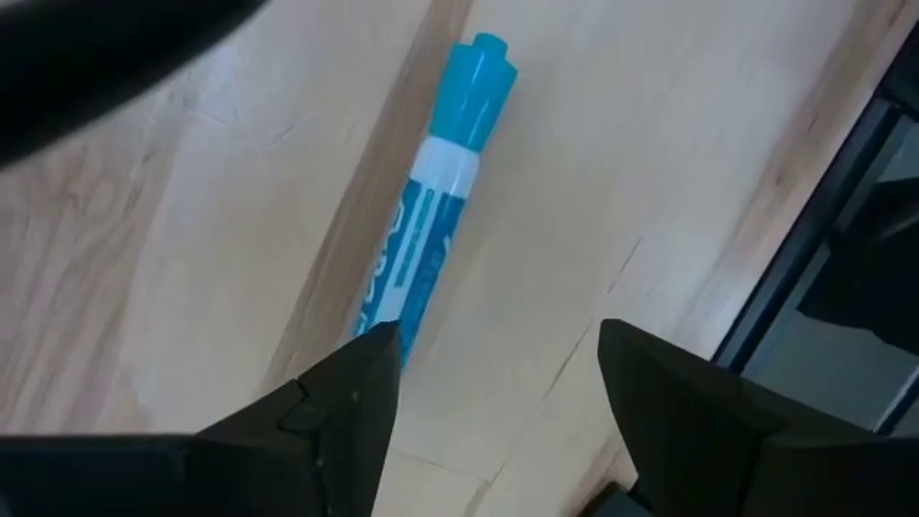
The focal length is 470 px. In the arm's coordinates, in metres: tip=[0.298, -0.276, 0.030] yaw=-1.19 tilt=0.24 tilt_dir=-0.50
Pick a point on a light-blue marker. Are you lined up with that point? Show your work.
Light-blue marker: pixel (430, 216)
Going straight down, the gripper lands at: (472, 299)
Error right in the image: about -0.014 m
Error up in the image: about 0.028 m
Image right, in the arm's axes = (cos(yaw), sin(yaw)) = (cos(-1.19), sin(-1.19)) = (0.372, -0.928)
Image up, in the arm's axes = (-sin(yaw), cos(yaw)) = (0.928, 0.372)
Move = error right * image right + error up * image up = -0.014 * (0.372, -0.928) + 0.028 * (0.928, 0.372) = (0.021, 0.023) m
Target = tip + move = (0.298, -0.276) + (0.021, 0.023) = (0.319, -0.253) m
Distance to move = sqrt(0.021^2 + 0.023^2) = 0.031 m
Lined up (within 0.02 m)? 0.031 >= 0.02, so no
